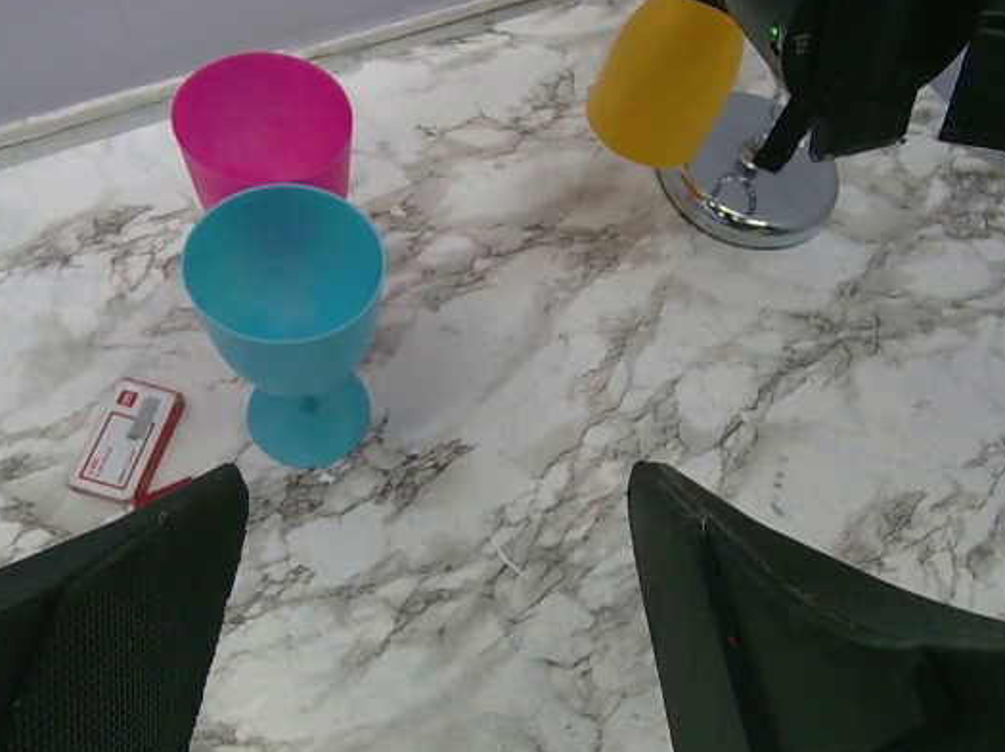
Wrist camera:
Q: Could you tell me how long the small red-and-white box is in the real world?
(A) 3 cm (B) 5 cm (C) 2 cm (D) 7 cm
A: (D) 7 cm
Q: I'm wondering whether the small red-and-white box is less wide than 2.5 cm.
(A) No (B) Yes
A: (A) No
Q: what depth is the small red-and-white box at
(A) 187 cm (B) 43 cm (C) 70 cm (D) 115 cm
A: (B) 43 cm
